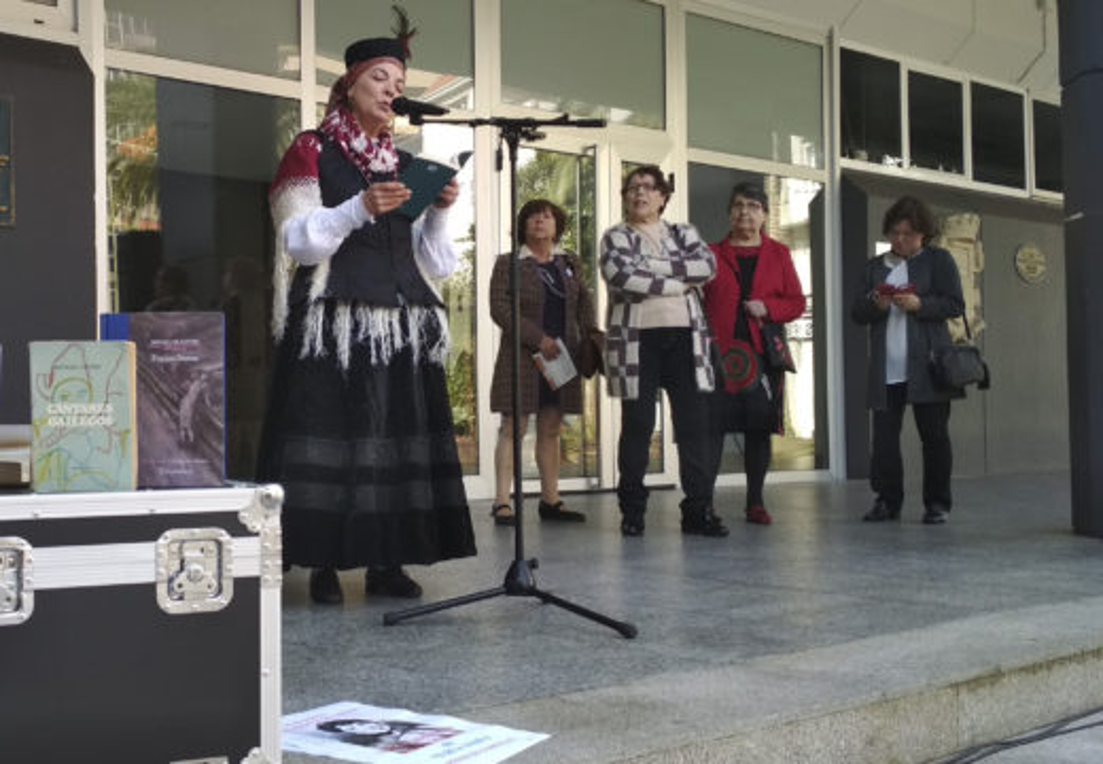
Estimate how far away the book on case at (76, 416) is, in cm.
196.6
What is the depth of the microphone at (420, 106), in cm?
322.5
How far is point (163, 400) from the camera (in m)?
2.12
